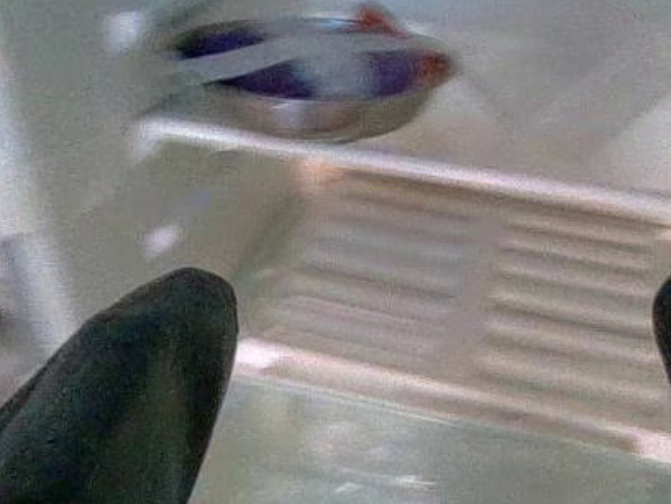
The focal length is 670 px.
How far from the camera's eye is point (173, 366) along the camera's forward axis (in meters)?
0.079

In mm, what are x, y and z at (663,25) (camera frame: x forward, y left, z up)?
(481, -247, 170)

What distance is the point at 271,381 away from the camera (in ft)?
1.421

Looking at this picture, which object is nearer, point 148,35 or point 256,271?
point 148,35

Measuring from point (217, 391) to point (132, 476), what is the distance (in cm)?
2.7

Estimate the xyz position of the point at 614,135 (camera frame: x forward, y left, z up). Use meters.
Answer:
(0.536, -0.232, 0.097)

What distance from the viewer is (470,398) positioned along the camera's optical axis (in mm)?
409

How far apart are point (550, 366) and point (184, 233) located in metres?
0.252

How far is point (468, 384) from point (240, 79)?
0.229 m

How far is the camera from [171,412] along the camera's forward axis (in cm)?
7.9

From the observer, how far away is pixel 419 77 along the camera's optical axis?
346 millimetres

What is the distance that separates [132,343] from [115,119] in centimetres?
29.3

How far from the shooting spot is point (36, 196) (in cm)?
30.5

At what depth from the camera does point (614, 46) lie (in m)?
0.501

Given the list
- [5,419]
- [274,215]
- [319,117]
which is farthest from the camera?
[274,215]

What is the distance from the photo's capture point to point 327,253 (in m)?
0.528

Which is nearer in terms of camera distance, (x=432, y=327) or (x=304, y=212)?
(x=432, y=327)

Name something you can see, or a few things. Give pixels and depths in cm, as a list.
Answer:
- bowl (299,61): 36.0 cm
